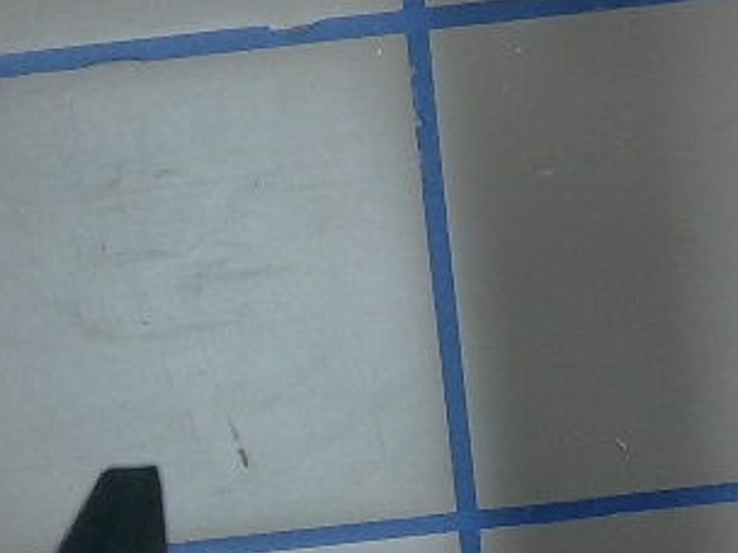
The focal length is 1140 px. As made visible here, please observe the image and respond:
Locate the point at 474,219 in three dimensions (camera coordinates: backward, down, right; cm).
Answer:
(-51.3, -2.6, 4.8)

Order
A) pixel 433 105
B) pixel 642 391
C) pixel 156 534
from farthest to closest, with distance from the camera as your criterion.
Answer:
1. pixel 642 391
2. pixel 433 105
3. pixel 156 534

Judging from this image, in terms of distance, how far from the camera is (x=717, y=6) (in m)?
0.483

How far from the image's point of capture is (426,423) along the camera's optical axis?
54.0 centimetres

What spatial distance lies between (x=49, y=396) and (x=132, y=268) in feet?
0.246

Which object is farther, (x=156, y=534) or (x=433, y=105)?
(x=433, y=105)

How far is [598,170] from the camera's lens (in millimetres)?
505

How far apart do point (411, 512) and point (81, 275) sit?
192 millimetres

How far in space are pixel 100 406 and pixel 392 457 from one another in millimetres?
139

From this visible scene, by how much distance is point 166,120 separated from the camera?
0.506 m

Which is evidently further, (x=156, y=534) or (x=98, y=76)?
(x=98, y=76)

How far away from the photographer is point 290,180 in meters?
0.511

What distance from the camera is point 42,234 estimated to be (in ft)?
1.713

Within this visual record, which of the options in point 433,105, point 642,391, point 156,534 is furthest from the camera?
point 642,391

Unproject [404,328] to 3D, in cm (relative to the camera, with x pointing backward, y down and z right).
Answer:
(-52.8, 2.4, 1.6)

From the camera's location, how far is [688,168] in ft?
1.650

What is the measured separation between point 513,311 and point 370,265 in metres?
0.070

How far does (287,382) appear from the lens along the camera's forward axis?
537 millimetres

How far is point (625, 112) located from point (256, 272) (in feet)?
0.597

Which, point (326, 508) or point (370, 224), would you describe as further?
point (326, 508)

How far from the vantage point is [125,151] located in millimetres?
511

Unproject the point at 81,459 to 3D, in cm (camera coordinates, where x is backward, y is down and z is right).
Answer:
(-55.1, 8.6, -13.6)

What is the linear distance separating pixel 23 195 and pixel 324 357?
0.508 ft
